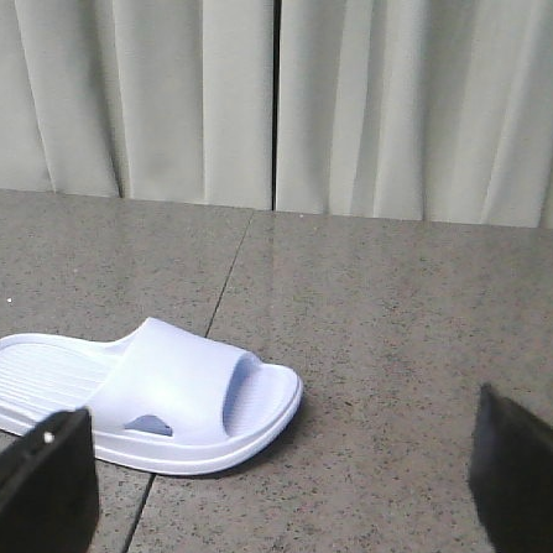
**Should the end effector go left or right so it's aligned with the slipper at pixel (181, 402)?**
That's left.

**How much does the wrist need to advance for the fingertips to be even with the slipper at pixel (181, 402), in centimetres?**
24.8 centimetres or so.

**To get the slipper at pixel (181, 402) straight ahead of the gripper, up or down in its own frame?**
It's down in the gripper's frame.

